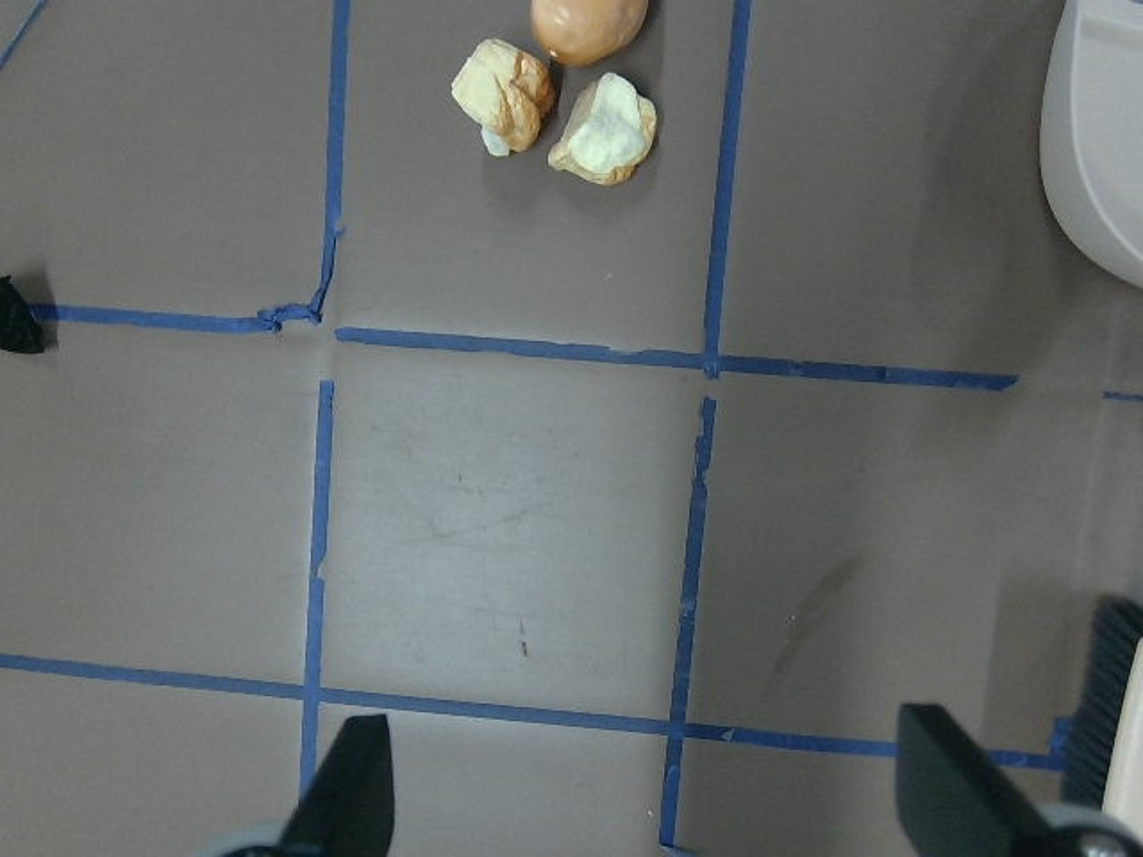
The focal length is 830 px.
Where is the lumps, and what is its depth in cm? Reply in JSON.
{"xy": [508, 93], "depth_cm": 46.1}
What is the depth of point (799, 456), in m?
0.514
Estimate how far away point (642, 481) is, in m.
0.521
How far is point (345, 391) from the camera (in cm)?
52.7
